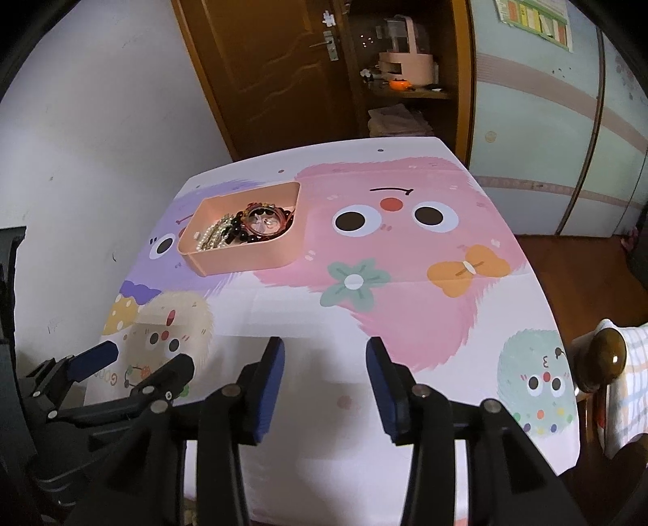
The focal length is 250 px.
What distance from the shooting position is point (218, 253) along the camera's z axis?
0.947ft

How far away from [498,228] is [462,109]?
0.656 m

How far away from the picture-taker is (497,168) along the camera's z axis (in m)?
0.788

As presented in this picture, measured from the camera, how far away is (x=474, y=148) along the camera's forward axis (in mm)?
739

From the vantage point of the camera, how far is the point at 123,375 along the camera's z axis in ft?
0.805

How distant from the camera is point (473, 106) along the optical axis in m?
0.602

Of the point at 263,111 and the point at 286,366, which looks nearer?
the point at 286,366

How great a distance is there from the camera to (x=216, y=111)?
1193 millimetres

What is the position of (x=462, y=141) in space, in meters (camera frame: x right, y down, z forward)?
(0.514, -0.513, 0.716)

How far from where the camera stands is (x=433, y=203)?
1.101 feet

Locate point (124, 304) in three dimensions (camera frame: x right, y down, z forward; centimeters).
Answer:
(-35.1, 4.6, 33.0)

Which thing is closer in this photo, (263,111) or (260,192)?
(260,192)

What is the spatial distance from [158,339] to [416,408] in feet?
1.075

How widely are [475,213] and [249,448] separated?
40.9 centimetres

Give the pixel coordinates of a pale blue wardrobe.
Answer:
[546, 142]

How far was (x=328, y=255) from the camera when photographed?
307 mm

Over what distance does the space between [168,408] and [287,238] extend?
0.780ft

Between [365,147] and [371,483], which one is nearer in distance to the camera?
[371,483]
